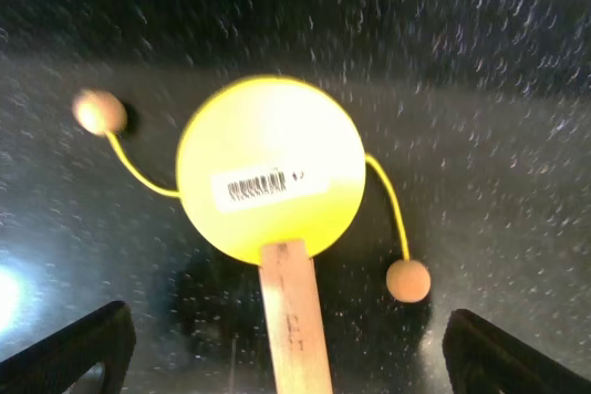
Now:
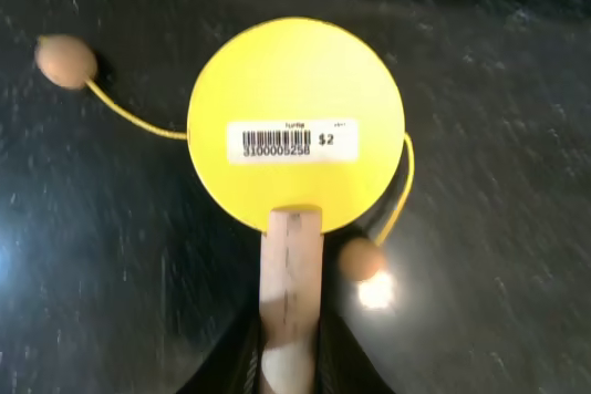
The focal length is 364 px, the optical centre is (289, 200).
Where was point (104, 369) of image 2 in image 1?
out of view
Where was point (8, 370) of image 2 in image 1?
out of view
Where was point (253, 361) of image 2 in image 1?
on the gripper
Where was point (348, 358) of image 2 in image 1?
on the gripper
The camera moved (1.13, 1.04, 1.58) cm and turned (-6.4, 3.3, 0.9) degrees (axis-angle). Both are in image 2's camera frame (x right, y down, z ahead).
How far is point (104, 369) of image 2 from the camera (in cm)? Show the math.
Same point in image 1: out of view, so can't triangulate
Estimated depth ≈ 10.5 cm
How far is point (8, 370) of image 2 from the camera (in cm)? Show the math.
Same point in image 1: out of view, so can't triangulate
Estimated depth ≈ 10.3 cm
